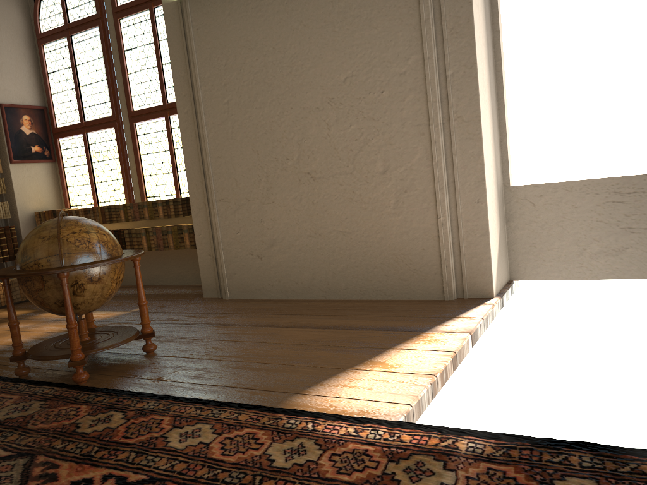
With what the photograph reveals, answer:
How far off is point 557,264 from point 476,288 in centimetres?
117

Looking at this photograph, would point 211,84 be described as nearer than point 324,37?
No

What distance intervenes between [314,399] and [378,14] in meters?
4.25

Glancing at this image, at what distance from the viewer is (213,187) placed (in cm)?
742

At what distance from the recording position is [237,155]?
7.17 m

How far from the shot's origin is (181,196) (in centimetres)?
900

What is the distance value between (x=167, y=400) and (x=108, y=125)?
22.2 ft

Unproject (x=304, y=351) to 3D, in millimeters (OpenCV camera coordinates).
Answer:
(-163, 854, 4892)

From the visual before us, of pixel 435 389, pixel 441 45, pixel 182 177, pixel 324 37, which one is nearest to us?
pixel 435 389

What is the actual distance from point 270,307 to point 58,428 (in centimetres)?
333

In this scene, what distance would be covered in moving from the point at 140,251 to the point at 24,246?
972 mm

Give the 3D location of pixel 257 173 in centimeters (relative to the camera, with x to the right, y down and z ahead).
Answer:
(-83, -102, 707)

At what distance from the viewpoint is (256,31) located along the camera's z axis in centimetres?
674

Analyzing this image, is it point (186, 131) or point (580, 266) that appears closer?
point (580, 266)

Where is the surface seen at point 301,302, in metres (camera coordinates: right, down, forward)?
(-0.27, 0.60, 6.88)

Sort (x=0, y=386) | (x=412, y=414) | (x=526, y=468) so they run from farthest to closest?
(x=0, y=386), (x=412, y=414), (x=526, y=468)

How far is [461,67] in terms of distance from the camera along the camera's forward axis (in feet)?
19.0

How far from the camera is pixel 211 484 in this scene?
9.09 feet

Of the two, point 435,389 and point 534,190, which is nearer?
point 435,389

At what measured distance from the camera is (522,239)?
262 inches

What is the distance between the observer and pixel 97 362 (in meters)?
5.24

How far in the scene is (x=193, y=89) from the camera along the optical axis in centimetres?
744

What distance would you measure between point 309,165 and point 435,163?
60.9 inches
